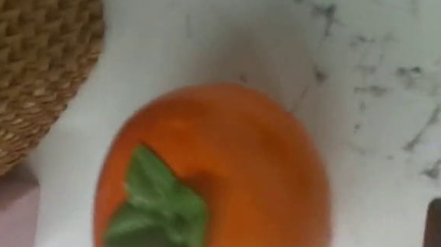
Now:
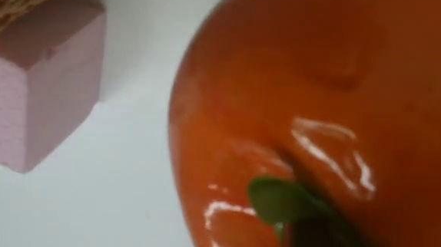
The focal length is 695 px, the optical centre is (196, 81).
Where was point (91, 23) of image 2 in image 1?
[30, 193]
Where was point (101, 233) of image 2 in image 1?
out of view
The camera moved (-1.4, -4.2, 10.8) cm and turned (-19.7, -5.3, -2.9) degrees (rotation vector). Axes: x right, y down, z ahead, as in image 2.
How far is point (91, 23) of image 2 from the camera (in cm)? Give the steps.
Match in image 1: (30, 193)
Lens distortion: small
Without the rotation = (30, 193) rotated by (19.7, 5.3, 2.9) degrees = (97, -55)
Shift in y = -55 - 23 = -78 px
Pixels from centre = -55 - 81 = -136 px
Depth = (focal length * move down - pixels from centre * move ahead) / shift = (695 * (-4.2) - (-136) * 10.8) / (-78) = (-2919 - (-1468.8)) / (-78) = -1450.2 / (-78) = 18.6 cm
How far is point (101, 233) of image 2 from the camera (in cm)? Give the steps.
Match in image 1: out of view, so can't triangulate
Depth by eye ~ 23.3 cm
